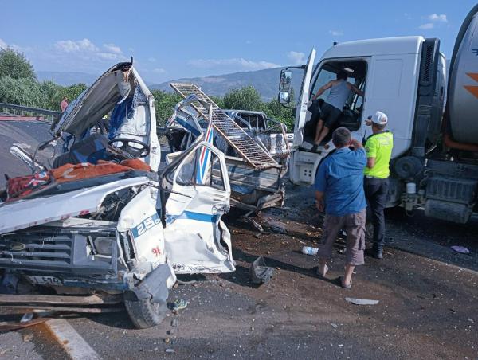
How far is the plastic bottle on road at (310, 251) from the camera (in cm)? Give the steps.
Edges: (301, 249), (317, 252)
Physical size: about 22.0 cm
Size in the image = sqrt((317 - 301)^2 + (252 - 249)^2) = 16 px
Focal length: about 380 px
Depth = focal length * physical size / size in the image = 380 * 22.0 / 16 = 522.5 cm
